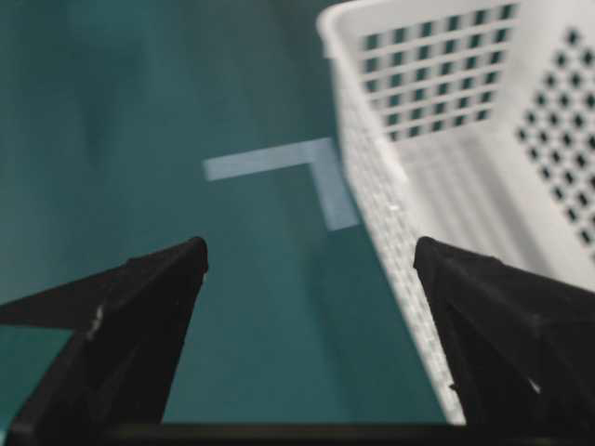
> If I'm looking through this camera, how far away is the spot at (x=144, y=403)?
The spot at (x=144, y=403) sits about 118 millimetres away.
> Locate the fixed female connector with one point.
I'd need a view that shows the fixed female connector, and this one doesn't.
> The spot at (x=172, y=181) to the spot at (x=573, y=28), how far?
About 252 millimetres.
